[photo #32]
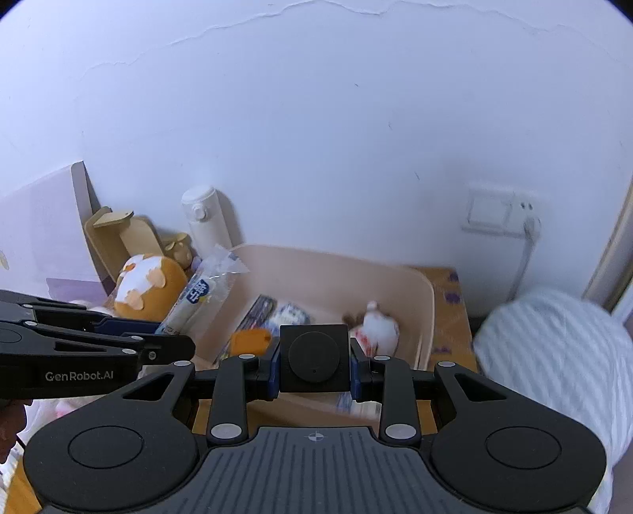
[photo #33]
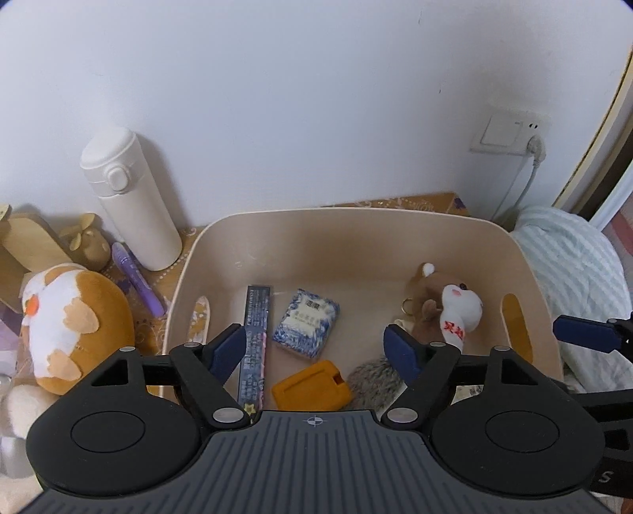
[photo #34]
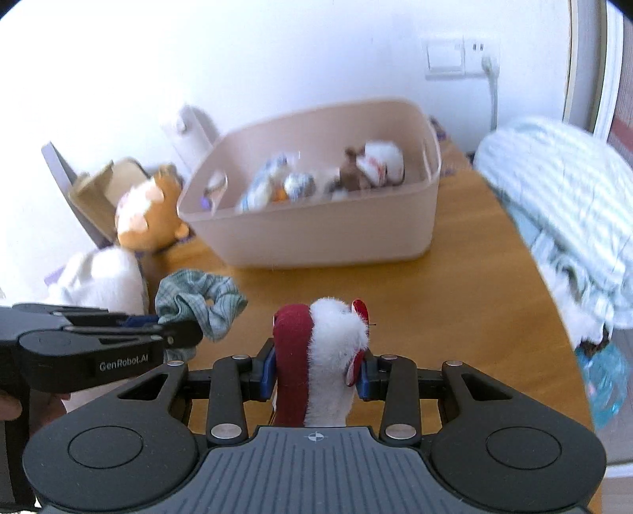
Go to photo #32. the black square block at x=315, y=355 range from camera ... 0.102 metres.
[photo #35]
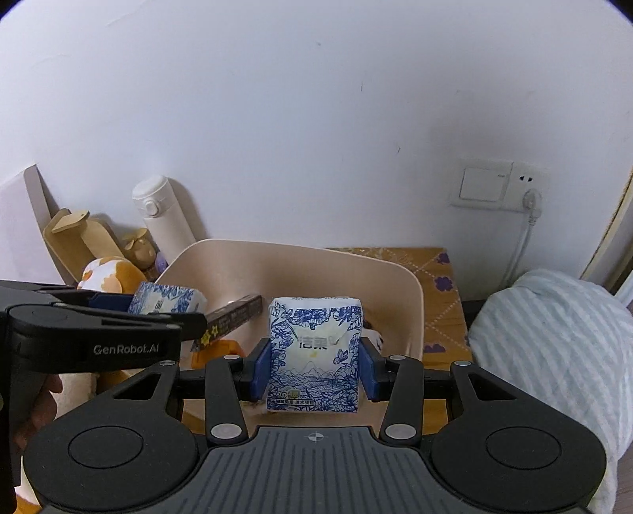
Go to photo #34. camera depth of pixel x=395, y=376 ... 0.078 metres.
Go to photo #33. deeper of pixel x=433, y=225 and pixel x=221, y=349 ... Pixel x=433, y=225.
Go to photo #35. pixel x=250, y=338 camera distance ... 0.300 metres.
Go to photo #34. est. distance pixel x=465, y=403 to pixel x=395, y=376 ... 0.028 metres.
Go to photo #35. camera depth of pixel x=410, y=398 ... 0.062 metres.
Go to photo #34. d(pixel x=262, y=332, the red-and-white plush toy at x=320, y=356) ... 0.182 metres.
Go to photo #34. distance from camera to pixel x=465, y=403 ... 0.057 metres.
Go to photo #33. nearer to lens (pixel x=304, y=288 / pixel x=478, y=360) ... Pixel x=478, y=360.
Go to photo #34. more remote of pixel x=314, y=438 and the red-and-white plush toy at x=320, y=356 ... The red-and-white plush toy at x=320, y=356.
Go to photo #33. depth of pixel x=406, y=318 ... 0.261 metres.
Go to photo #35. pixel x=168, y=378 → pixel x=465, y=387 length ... 0.099 metres.
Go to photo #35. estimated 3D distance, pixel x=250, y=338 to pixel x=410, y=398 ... 0.269 metres.
